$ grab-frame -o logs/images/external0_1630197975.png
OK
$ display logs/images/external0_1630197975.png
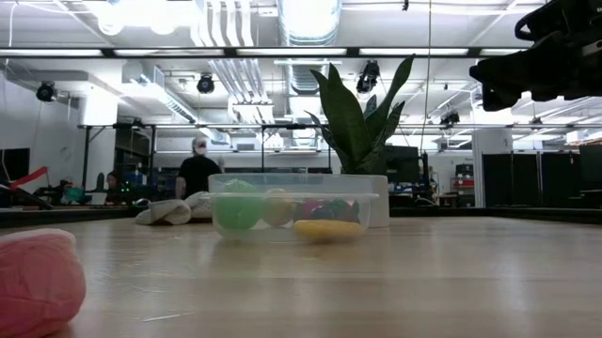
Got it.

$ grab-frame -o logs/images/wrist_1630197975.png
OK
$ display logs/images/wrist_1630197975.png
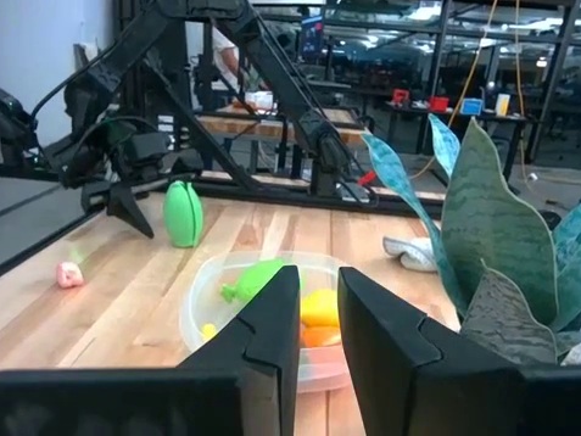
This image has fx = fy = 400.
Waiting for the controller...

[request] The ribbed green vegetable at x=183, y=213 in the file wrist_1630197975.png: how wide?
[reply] 5.0cm
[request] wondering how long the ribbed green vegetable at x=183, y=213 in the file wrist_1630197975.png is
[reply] About 8.9cm.
